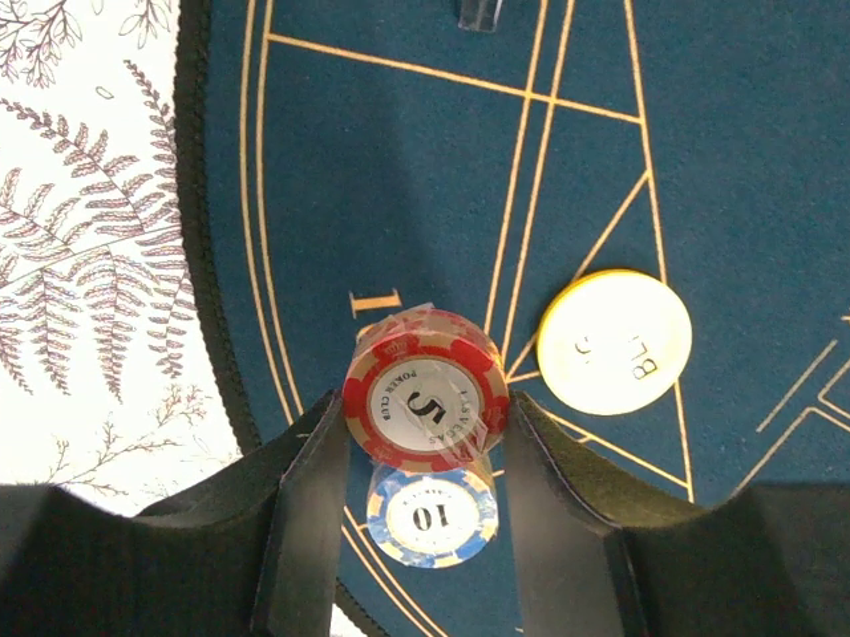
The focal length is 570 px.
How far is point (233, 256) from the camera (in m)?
0.18
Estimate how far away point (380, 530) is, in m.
0.18
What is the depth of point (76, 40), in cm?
15.8
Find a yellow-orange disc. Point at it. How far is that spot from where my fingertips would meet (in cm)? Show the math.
Where the fingertips would meet: pixel (431, 396), depth ~ 14.9 cm
Yellow-orange disc: pixel (612, 343), depth ~ 18.6 cm
Forward = object depth - fingertip depth = 18.6 - 14.9 = 3.7 cm
Right of the fingertips ~ 5.8 cm
Down from the fingertips ~ -1.3 cm
Total distance = sqrt(forward**2 + right**2 + down**2) = sqrt(3.7**2 + 5.8**2 + (-1.3)**2) = 7.0 cm
